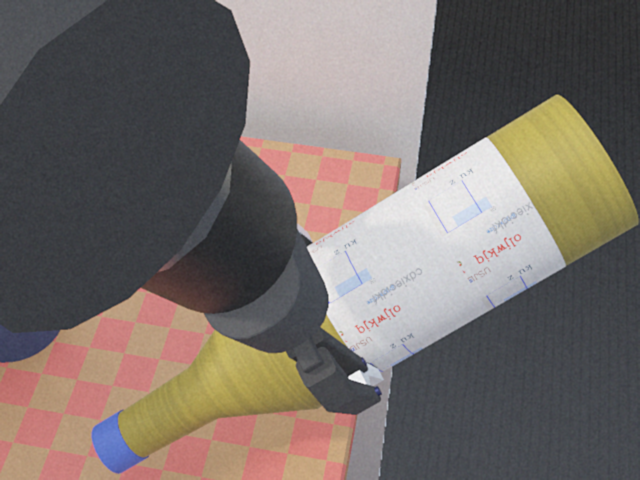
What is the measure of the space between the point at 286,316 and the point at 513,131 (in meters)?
0.17

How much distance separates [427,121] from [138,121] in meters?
1.70

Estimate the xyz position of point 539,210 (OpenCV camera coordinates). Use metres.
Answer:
(0.102, -0.014, 0.409)

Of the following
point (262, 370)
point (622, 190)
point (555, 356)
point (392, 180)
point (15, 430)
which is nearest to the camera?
point (622, 190)

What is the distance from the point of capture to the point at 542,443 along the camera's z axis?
4.712ft

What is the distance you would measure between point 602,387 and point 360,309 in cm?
118.5

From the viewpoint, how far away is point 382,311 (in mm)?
423

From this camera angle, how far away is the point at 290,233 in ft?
1.04

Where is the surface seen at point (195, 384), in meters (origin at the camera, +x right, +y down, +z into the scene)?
(-0.065, 0.075, 0.460)

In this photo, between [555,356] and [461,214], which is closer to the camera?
[461,214]

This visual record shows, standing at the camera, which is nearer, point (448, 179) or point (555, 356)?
point (448, 179)

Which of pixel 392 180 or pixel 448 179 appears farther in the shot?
pixel 392 180

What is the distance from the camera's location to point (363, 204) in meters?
0.62

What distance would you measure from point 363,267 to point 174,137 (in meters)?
0.23

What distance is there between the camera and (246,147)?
0.981 feet

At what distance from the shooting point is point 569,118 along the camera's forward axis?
0.41m

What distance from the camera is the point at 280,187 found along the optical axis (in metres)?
0.32

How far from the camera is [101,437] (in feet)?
1.55

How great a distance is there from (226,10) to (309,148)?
17.68 inches

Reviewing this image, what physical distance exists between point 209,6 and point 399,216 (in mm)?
247

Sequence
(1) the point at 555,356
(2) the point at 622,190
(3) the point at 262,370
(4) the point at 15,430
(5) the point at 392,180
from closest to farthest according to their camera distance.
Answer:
1. (2) the point at 622,190
2. (3) the point at 262,370
3. (4) the point at 15,430
4. (5) the point at 392,180
5. (1) the point at 555,356

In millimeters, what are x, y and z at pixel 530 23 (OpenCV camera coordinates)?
(486, -500, 2038)

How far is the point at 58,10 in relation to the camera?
16.5 centimetres
